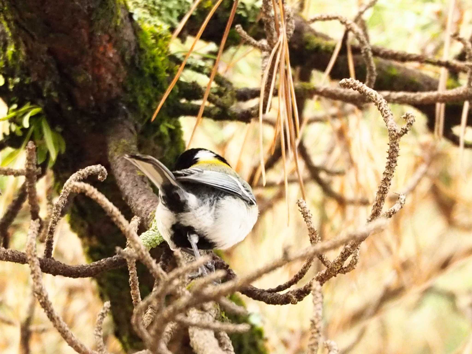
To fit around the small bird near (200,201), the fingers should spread 7 cm.
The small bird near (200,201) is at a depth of 46 cm.
